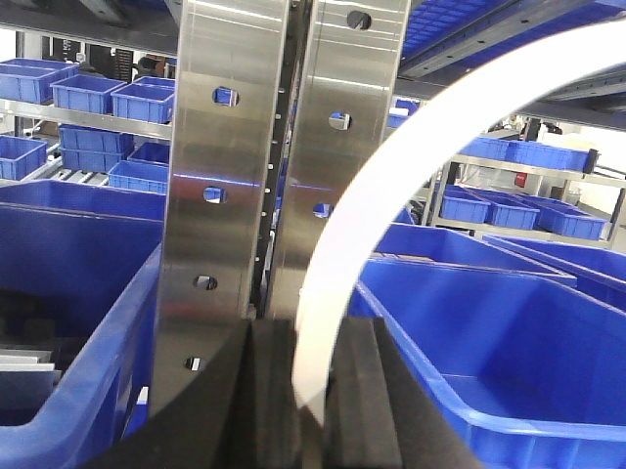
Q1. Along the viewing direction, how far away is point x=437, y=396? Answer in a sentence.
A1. Point x=437, y=396 sits 28.6 cm from the camera.

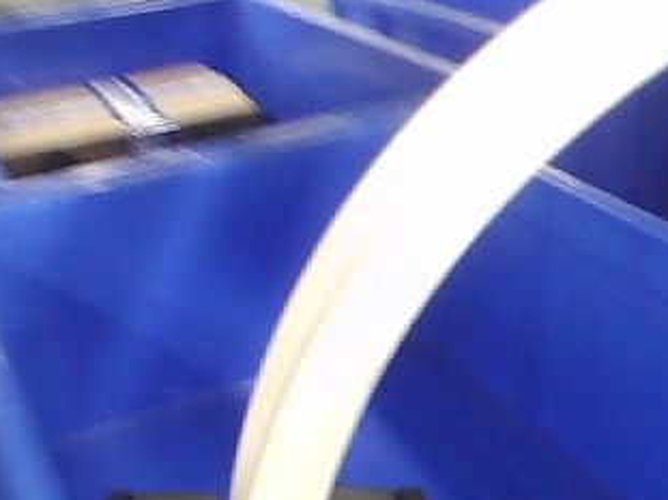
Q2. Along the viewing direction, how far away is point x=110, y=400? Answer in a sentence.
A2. Point x=110, y=400 sits 65.7 cm from the camera.

